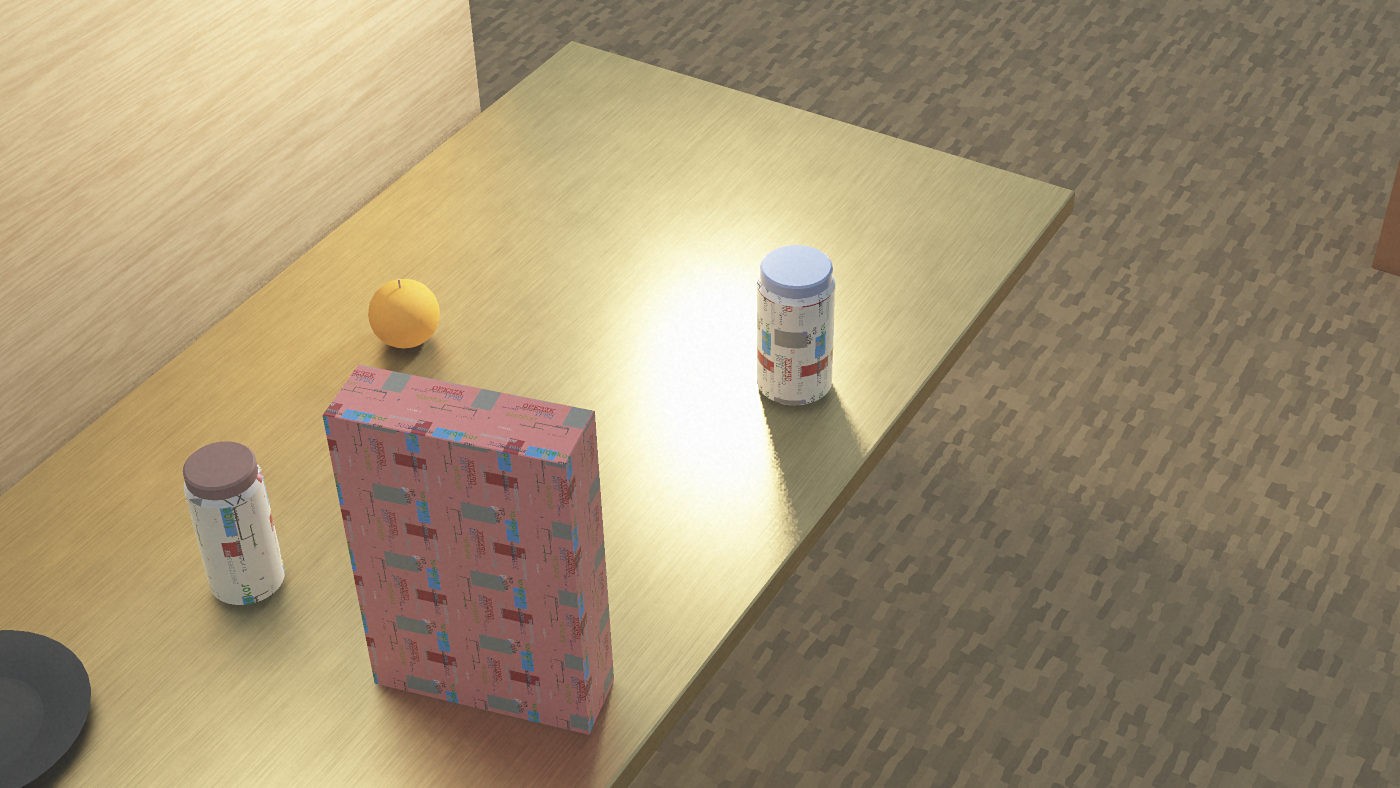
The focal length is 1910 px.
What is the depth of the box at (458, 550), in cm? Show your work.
Physical size ≈ 20.0 cm
Endpoints: (350, 558), (603, 540)
Apparent size = √((603 − 350)² + (558 − 540)²) = 254 px
Distance from the camera = focal length × physical size / apparent size = 1910 × 20.0 / 254 = 150.4 cm
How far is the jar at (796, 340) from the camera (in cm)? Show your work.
Physical size ≈ 15.5 cm
Endpoints: (796, 245), (796, 405)
Apparent size = 405 − 245 = 160 px
Distance from the camera = focal length × physical size / apparent size = 1910 × 15.5 / 160 = 185.0 cm
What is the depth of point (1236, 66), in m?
3.982
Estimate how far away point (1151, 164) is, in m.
3.711
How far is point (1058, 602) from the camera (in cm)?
283.6
